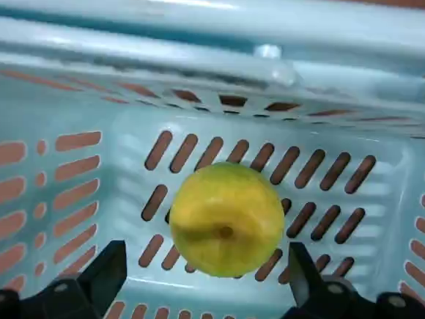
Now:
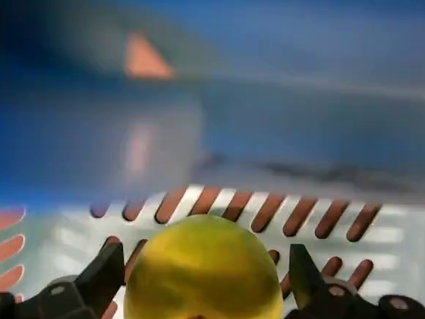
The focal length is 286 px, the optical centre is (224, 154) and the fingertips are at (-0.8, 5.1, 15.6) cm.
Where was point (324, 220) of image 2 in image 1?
[327, 176]
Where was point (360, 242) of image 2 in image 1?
[354, 194]
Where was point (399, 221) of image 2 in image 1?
[387, 178]
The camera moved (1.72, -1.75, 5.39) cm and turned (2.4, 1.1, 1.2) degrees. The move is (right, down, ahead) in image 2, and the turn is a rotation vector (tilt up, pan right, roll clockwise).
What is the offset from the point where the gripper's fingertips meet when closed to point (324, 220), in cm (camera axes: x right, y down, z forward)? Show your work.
In image 1: (327, 176)
Lens distortion: small
With the camera's turn undone = (327, 176) rotated by (-2.4, -1.1, -1.2) degrees = (322, 186)
Shift in y = 186 - 220 = -34 px
Pixels from centre = 186 - 154 = 32 px
Depth = (focal length · move down - pixels from centre · move ahead) / shift = (286 · (-1.75) - 32 · 5.39) / (-34) = (-500.5 - 172.48) / (-34) = -672.98 / (-34) = 19.8 cm
Right of the camera = (x - centre x) · depth / focal length = (324 - 224) · 19.8 / 286 = 6.9 cm
Down from the camera = (y - centre y) · depth / focal length = (220 - 154) · 19.8 / 286 = 4.6 cm
Offset = (right, down, depth) - fingertips = (6.9, 4.6, 19.8) - (-0.8, 5.1, 15.6) = (7.7, -0.5, 4.2) cm
Between the fingers? no
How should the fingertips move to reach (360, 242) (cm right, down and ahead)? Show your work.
In image 1: (354, 194)
Lens distortion: small
With the camera's turn undone = (354, 194) rotated by (-2.4, -1.1, -1.2) degrees = (349, 203)
Shift in y = 203 - 242 = -39 px
Pixels from centre = 203 - 154 = 49 px
Depth = (focal length · move down - pixels from centre · move ahead) / shift = (286 · (-1.75) - 49 · 5.39) / (-39) = (-500.5 - 264.11) / (-39) = -764.61 / (-39) = 19.6 cm
Right of the camera = (x - centre x) · depth / focal length = (360 - 224) · 19.6 / 286 = 9.3 cm
Down from the camera = (y - centre y) · depth / focal length = (242 - 154) · 19.6 / 286 = 6.0 cm
Offset = (right, down, depth) - fingertips = (9.3, 6.0, 19.6) - (-0.8, 5.1, 15.6) = (10.1, 0.9, 4.0) cm
Between the fingers? no
